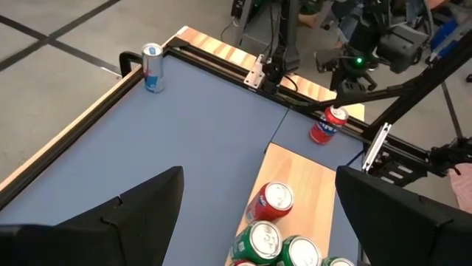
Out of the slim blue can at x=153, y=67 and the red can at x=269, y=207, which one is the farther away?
slim blue can
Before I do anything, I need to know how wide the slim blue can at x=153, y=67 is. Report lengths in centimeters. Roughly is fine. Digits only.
5
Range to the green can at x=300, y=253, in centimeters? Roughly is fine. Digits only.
37
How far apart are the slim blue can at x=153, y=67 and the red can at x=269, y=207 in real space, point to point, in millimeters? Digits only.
485
